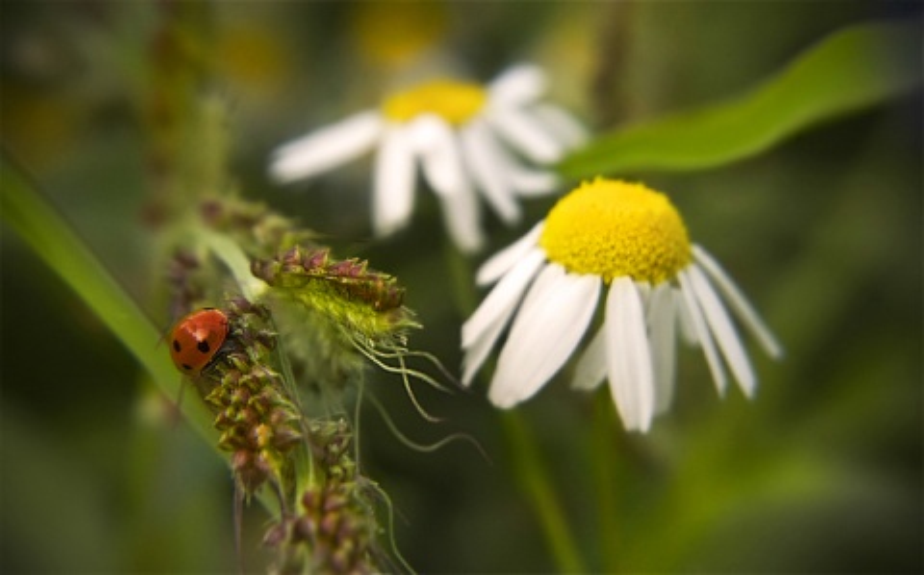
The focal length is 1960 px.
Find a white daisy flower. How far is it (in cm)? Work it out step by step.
Pixel: (447, 150)
Opposite edges: (270, 170), (582, 135)
Apparent size = sqrt((582 - 270)**2 + (170 - 135)**2) = 314 px
Physical size ~ 3.6 cm
Distance from the camera = focal length * physical size / apparent size = 1960 * 3.6 / 314 = 22.5 cm
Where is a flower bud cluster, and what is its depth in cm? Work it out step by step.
Pixel: (332, 275)
Opposite edges: (256, 260), (403, 293)
Apparent size = sqrt((403 - 256)**2 + (293 - 260)**2) = 151 px
Physical size ~ 1.1 cm
Distance from the camera = focal length * physical size / apparent size = 1960 * 1.1 / 151 = 14.3 cm
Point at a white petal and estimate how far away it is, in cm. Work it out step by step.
Pixel: (628, 356)
Opposite edges: (620, 277), (638, 429)
Apparent size = sqrt((638 - 620)**2 + (429 - 277)**2) = 153 px
Physical size ~ 1.3 cm
Distance from the camera = focal length * physical size / apparent size = 1960 * 1.3 / 153 = 16.7 cm
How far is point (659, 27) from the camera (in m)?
0.28
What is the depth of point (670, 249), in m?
0.17
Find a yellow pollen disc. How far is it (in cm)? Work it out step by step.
Pixel: (616, 233)
Opposite edges: (545, 222), (688, 243)
Apparent size = sqrt((688 - 545)**2 + (243 - 222)**2) = 145 px
Physical size ~ 1.3 cm
Distance from the camera = focal length * physical size / apparent size = 1960 * 1.3 / 145 = 17.6 cm
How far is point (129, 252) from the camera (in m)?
0.26
